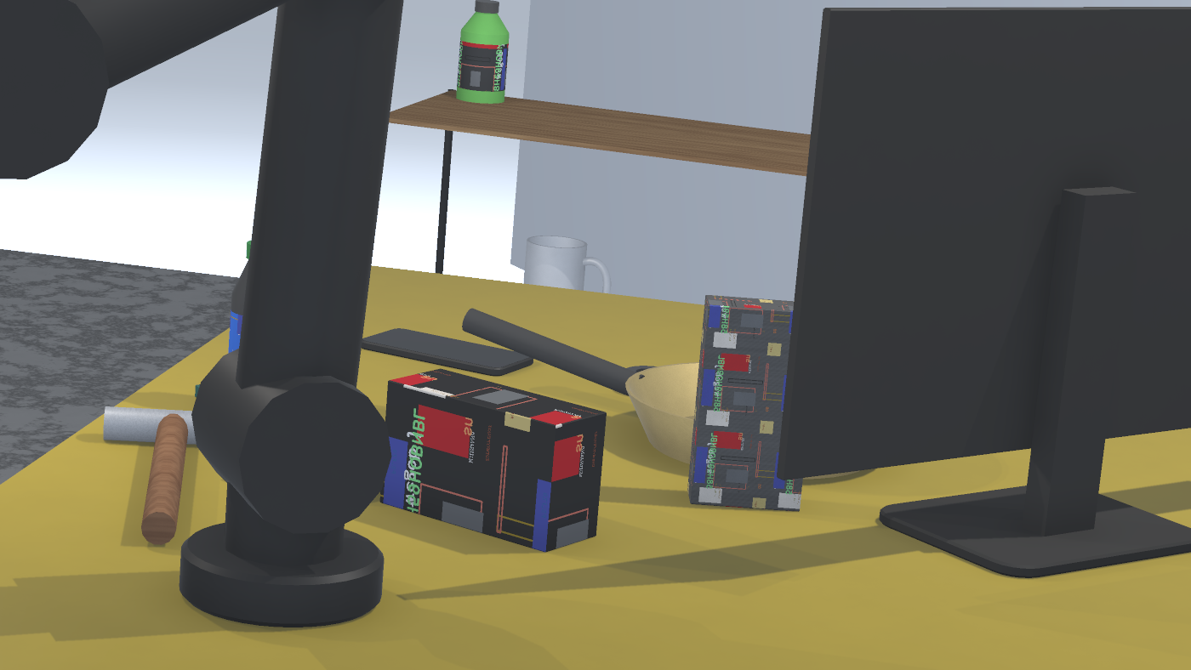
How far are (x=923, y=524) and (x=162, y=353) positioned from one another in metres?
4.31

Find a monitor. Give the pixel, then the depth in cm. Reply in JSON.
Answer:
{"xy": [997, 268], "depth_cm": 219.2}

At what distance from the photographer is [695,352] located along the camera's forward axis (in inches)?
110.65

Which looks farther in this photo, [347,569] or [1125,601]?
[1125,601]

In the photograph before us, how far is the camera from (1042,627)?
2.06 meters

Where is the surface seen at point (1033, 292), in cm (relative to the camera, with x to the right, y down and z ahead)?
(33.5, -3.3, 222.1)

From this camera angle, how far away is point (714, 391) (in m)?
2.28

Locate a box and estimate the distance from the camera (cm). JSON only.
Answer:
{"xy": [742, 405], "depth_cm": 227.9}

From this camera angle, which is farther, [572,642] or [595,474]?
[595,474]

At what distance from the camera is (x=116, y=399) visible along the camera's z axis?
5986 mm

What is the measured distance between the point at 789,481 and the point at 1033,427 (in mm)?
196

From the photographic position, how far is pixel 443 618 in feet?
6.48

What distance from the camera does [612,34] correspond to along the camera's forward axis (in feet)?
23.38

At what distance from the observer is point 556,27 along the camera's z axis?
7371mm

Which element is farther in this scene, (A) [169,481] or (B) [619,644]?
(A) [169,481]

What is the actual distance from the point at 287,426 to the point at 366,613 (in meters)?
0.15

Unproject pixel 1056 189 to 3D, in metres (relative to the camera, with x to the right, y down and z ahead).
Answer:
(0.351, -0.111, 2.210)

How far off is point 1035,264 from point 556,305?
32.97 inches

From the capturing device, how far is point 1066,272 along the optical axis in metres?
2.21
